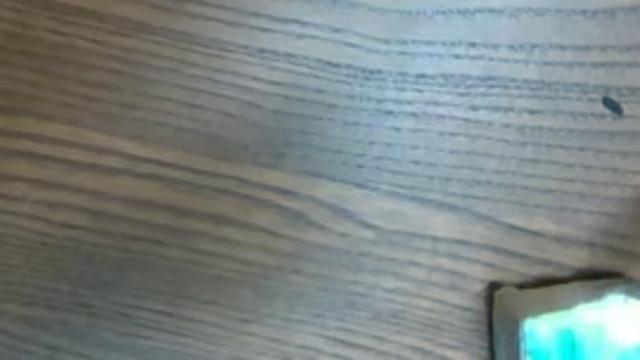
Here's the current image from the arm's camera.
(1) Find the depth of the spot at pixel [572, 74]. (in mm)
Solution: 274
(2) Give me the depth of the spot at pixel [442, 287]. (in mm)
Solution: 281
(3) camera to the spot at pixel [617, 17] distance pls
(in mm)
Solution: 273
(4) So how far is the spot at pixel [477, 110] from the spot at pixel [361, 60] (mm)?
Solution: 44
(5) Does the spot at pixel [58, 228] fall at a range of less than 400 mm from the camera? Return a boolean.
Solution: true
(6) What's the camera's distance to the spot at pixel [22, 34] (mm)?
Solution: 250
